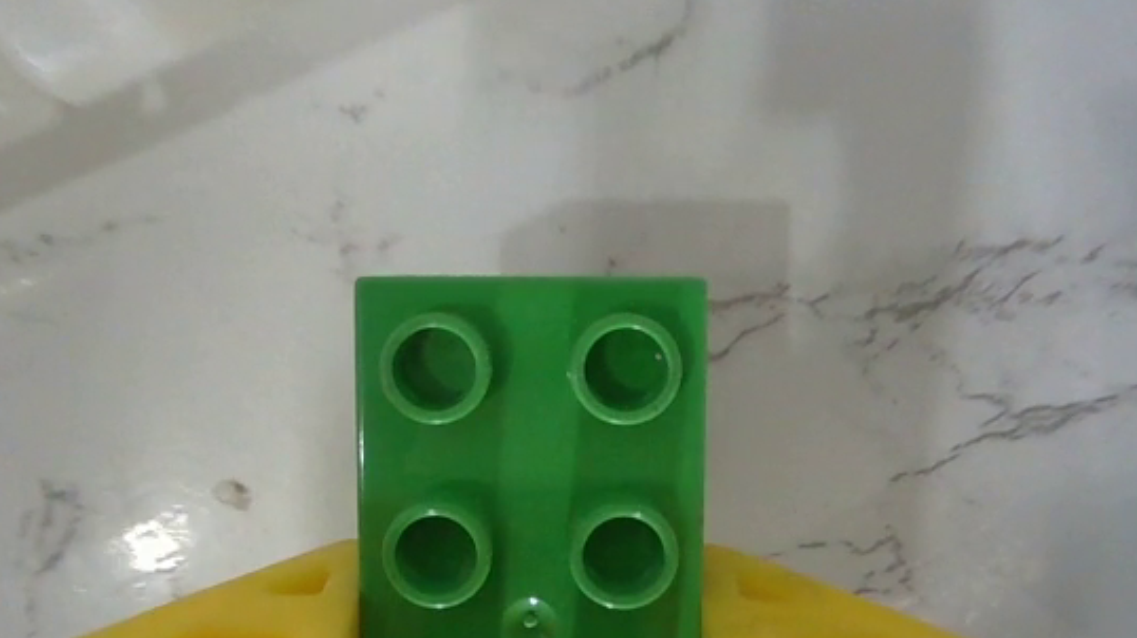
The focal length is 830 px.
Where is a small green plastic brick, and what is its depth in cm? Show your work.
Location: (533, 408)
Opposite edges: (362, 560), (700, 560)
Apparent size = 700 - 362 = 338 px
Real size ≈ 3.1 cm
Distance = focal length · real size / apparent size = 830 · 3.1 / 338 = 7.6 cm
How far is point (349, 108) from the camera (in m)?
0.115
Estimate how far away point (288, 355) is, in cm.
11.6
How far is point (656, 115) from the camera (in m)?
0.115
